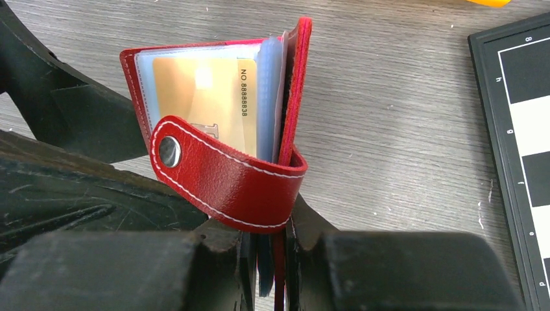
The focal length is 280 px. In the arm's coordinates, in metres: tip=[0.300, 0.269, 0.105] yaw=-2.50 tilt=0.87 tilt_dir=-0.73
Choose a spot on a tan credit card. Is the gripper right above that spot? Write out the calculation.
Tan credit card: at (207, 91)
Spot straight below the gripper: (296, 172)
Gap right in the picture: about -0.033 m
Gap up in the picture: about 0.051 m
Picture right, in the arm's axes = (cos(yaw), sin(yaw)) = (cos(-2.50), sin(-2.50)) = (-0.801, -0.598)
Picture up, in the arm's axes = (-sin(yaw), cos(yaw)) = (0.598, -0.801)
Move = gap right * picture right + gap up * picture up = -0.033 * (-0.801, -0.598) + 0.051 * (0.598, -0.801) = (0.057, -0.021) m
Target = tip + move = (0.300, 0.269) + (0.057, -0.021) = (0.357, 0.248) m
Length of the move = sqrt(0.057^2 + (-0.021)^2) = 0.061 m
Lined up (within 0.02 m)? 0.061 >= 0.02, so no
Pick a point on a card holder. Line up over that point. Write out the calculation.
Card holder: at (241, 188)
Spot straight below the gripper: (296, 172)
Gap right in the picture: about 0.011 m (as if seen from straight overhead; perspective puts the point's pixel left of the landing spot)
Gap up in the picture: about 0.011 m (as if seen from straight overhead; perspective puts the point's pixel below the landing spot)
Picture right, in the arm's axes = (cos(yaw), sin(yaw)) = (cos(-2.50), sin(-2.50)) = (-0.801, -0.598)
Picture up, in the arm's axes = (-sin(yaw), cos(yaw)) = (0.598, -0.801)
Move = gap right * picture right + gap up * picture up = 0.011 * (-0.801, -0.598) + 0.011 * (0.598, -0.801) = (-0.002, -0.015) m
Target = tip + move = (0.300, 0.269) + (-0.002, -0.015) = (0.298, 0.254) m
Length of the move = sqrt((-0.002)^2 + (-0.015)^2) = 0.015 m
Lined up to begin with (within 0.02 m)? 0.015 < 0.02, so yes
